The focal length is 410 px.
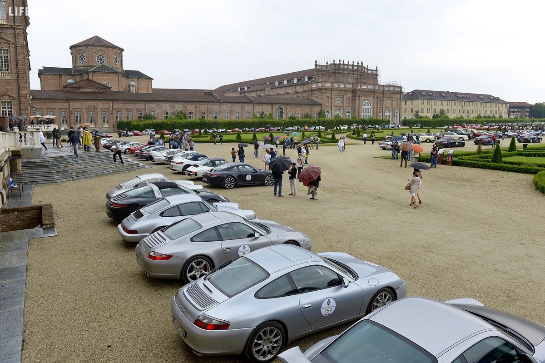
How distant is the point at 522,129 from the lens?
77.3 m

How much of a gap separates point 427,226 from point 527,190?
10.4m

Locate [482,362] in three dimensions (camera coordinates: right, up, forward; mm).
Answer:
(2023, -1745, 3953)

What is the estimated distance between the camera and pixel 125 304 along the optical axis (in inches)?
291

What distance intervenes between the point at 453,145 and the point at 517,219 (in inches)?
1214

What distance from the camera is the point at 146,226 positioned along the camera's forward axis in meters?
10.4

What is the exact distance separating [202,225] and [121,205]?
508cm

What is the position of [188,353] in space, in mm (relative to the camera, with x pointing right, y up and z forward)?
(-1207, -2467, 5883)

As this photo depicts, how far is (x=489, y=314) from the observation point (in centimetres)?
555

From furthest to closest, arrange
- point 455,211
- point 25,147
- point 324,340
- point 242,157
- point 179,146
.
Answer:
1. point 179,146
2. point 242,157
3. point 25,147
4. point 455,211
5. point 324,340

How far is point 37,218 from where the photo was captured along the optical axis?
43.9 feet

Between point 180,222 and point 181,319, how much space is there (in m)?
3.49

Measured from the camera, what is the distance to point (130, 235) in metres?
10.3

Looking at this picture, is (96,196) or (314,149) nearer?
(96,196)

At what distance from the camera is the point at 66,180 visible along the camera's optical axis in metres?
21.9

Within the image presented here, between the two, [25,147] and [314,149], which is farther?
[314,149]

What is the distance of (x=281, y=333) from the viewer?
5.71 m

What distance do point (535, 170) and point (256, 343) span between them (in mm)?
25088

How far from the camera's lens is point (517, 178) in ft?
78.0

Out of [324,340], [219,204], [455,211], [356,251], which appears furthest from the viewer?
[455,211]

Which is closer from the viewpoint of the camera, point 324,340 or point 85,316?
point 324,340

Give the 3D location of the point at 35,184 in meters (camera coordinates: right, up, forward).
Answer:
(-11.87, -0.14, 20.58)

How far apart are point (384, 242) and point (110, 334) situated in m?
7.56
